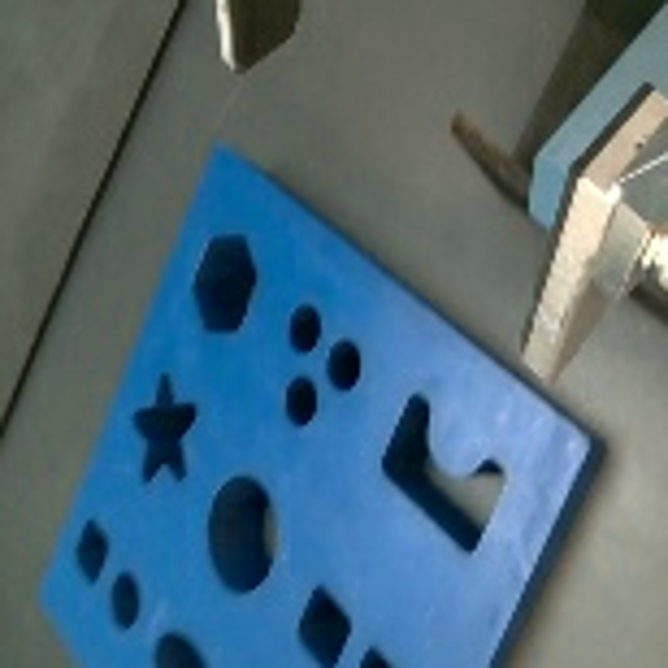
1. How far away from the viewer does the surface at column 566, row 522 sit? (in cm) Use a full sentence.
The distance between the camera and the surface at column 566, row 522 comes out to 29.0cm.
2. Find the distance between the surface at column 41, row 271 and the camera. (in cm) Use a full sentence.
From the viewpoint of this photo, the surface at column 41, row 271 is 48.6cm away.
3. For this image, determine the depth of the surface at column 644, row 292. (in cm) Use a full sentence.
The image puts the surface at column 644, row 292 at a depth of 26.1cm.
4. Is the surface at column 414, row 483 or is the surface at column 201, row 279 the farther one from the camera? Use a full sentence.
For the surface at column 414, row 483 versus the surface at column 201, row 279, the deeper object is the surface at column 201, row 279.
